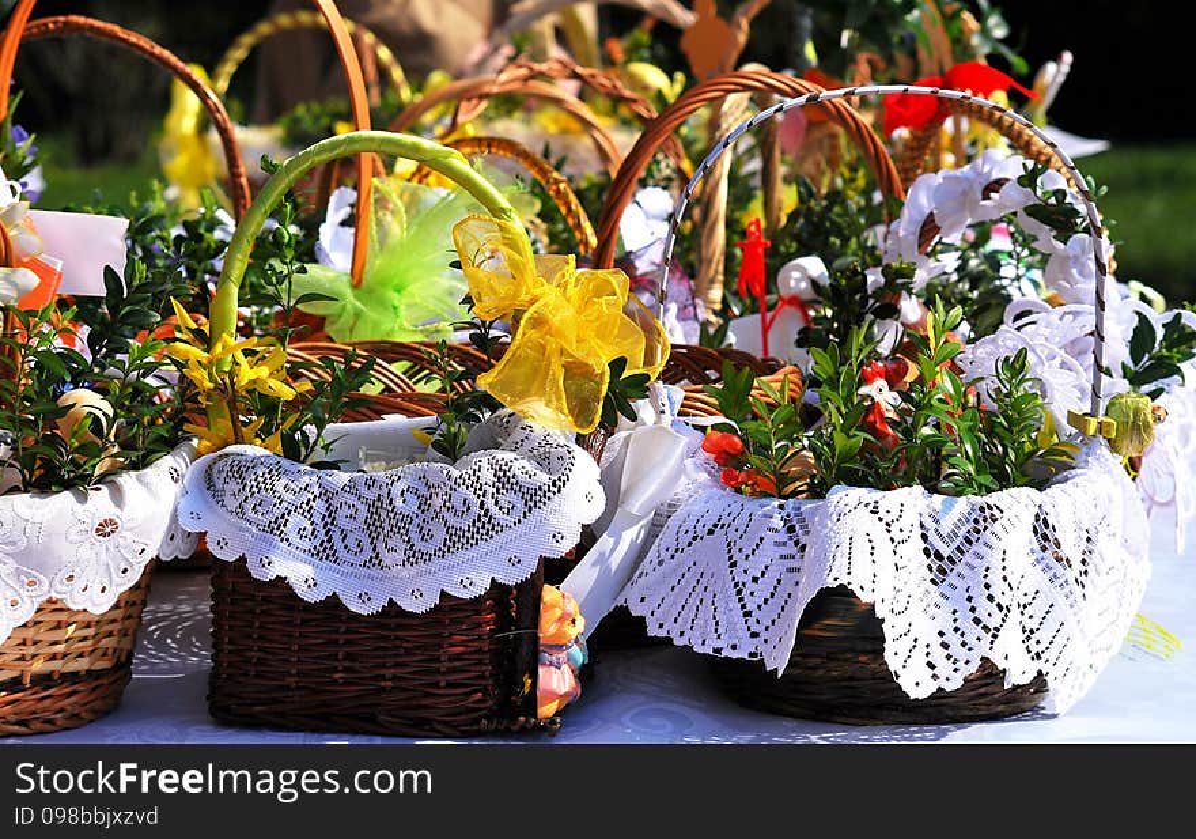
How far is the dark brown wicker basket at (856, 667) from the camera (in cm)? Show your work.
Opposite edges: (710, 659), (1046, 691)
Physical span ~ 24.8 cm
Span in pixels = sqrt((1046 - 710)**2 + (691 - 659)**2) = 338 px
Focal length ~ 4120 px
Distance from the camera = focal length * physical span / span in pixels = 4120 * 24.8 / 338 = 302.3 cm
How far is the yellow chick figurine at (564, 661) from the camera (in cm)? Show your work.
Opposite edges: (550, 585), (549, 720)
Physical span ~ 9.9 cm
Span in pixels = sqrt((550 - 549)**2 + (720 - 585)**2) = 135 px
Distance from the camera = focal length * physical span / span in pixels = 4120 * 9.9 / 135 = 302.1 cm
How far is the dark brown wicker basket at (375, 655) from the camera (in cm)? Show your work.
Opposite edges: (211, 642), (539, 651)
Physical span ~ 23.8 cm
Span in pixels = sqrt((539 - 211)**2 + (651 - 642)**2) = 328 px
Distance from the camera = focal length * physical span / span in pixels = 4120 * 23.8 / 328 = 299.0 cm
